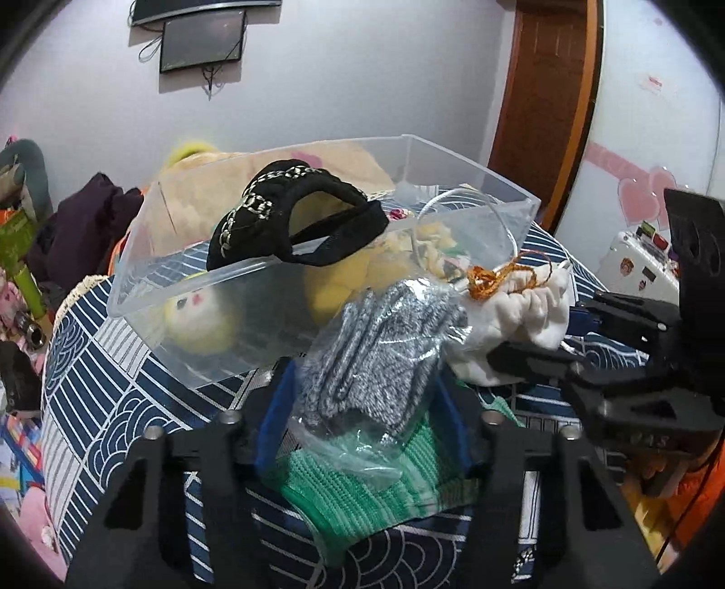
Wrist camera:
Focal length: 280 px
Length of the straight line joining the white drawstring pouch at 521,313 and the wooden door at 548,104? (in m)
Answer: Just about 2.21 m.
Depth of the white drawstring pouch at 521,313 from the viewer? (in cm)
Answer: It's about 11 cm away.
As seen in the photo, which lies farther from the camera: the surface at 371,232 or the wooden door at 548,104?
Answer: That's the wooden door at 548,104.
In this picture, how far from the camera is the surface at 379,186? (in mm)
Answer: Looks like 291 mm.
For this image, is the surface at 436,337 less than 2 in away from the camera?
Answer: no
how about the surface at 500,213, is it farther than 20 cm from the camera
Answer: no
